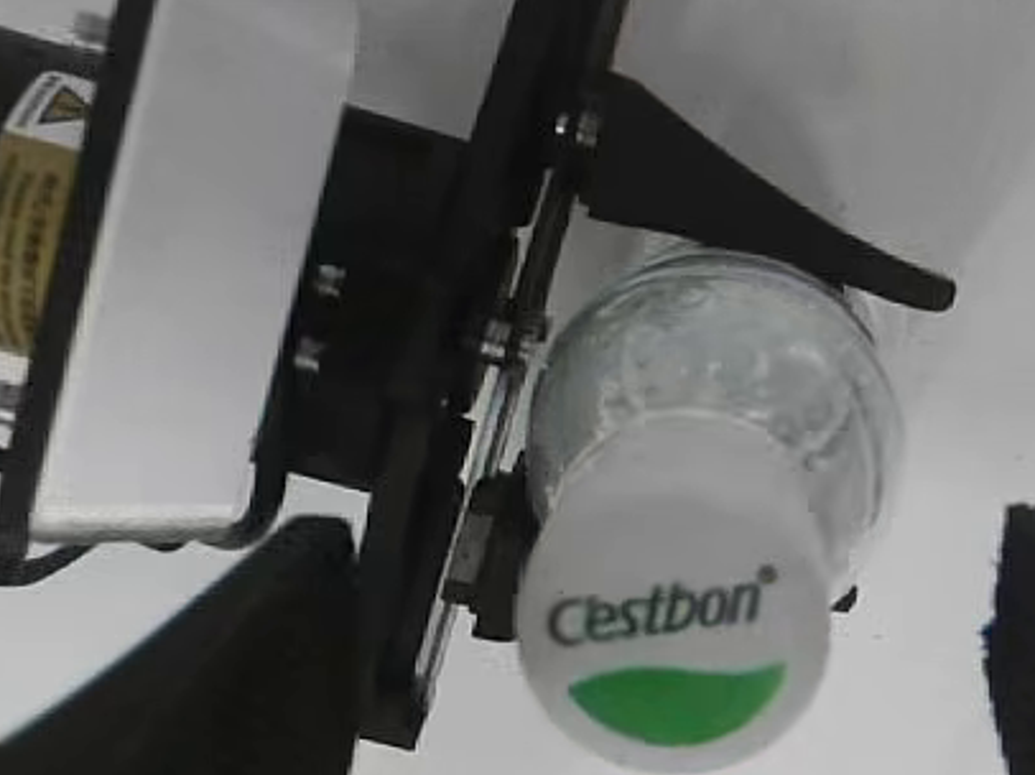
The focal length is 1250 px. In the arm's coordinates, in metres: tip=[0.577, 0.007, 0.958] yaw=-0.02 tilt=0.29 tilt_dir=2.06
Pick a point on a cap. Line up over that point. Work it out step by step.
Cap: pixel (674, 641)
Spot straight below the gripper: (679, 606)
Gap right in the picture: about -0.001 m
Gap up in the picture: about -0.003 m
Picture right, in the arm's axes = (cos(yaw), sin(yaw)) = (cos(-0.02), sin(-0.02)) = (1.000, -0.020)
Picture up, in the arm's axes = (-sin(yaw), cos(yaw)) = (0.020, 1.000)
Move = gap right * picture right + gap up * picture up = -0.001 * (1.000, -0.020) + (-0.003) * (0.020, 1.000) = (-0.001, -0.003) m
Target = tip + move = (0.577, 0.007) + (-0.001, -0.003) = (0.576, 0.004) m
Length of the move = sqrt((-0.001)^2 + (-0.003)^2) = 0.003 m
Already lined up (within 0.02 m)? 0.003 < 0.02, so yes
